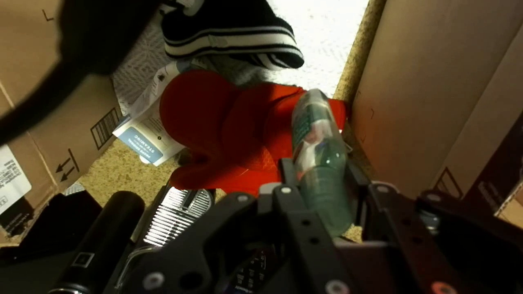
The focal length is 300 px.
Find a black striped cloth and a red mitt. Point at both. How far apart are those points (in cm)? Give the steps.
Black striped cloth: at (229, 41), depth ≈ 41.4 cm
Red mitt: at (244, 135), depth ≈ 43.7 cm
Offset in the image plane ≈ 13.1 cm
Depth offset = 43.7 - 41.4 = 2.3 cm
Total distance = √(offset in the image plane² + depth offset²) = √(13.1² + 2.3²) = 13.3 cm
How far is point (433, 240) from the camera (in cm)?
9.0
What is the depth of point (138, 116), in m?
0.476
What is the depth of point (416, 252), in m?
0.084
